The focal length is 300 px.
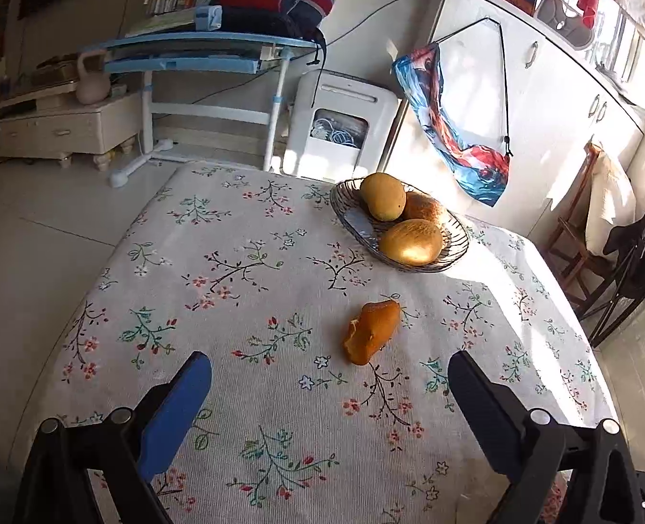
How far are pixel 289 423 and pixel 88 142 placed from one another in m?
1.379

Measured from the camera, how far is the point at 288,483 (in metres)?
0.117

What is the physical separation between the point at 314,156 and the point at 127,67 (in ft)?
2.552

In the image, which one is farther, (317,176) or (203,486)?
(317,176)

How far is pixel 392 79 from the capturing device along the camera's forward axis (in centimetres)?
102.6

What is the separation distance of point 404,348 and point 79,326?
0.739ft

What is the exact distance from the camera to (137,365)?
0.141 meters

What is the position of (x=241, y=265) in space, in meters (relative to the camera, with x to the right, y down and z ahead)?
(-0.061, 0.002, 0.218)

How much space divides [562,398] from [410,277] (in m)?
0.193

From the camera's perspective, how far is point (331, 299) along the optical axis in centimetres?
21.4

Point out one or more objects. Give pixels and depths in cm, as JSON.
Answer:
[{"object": "white appliance", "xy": [342, 123], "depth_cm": 99.9}, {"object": "wicker bowl", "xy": [454, 243], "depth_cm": 28.0}, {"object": "blue desk", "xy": [196, 56], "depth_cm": 63.9}, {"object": "chair", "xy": [579, 229], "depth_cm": 97.9}, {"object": "orange peel", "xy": [371, 332], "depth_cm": 18.0}]

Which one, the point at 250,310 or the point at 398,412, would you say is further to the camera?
the point at 250,310

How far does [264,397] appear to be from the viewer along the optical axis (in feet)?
0.496

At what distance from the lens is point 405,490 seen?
0.122 meters

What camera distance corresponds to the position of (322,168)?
43.58 inches

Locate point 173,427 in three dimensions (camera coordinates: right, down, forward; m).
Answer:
(-0.045, 0.049, 0.069)

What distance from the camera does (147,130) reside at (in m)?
1.046

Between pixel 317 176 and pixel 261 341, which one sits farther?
pixel 317 176
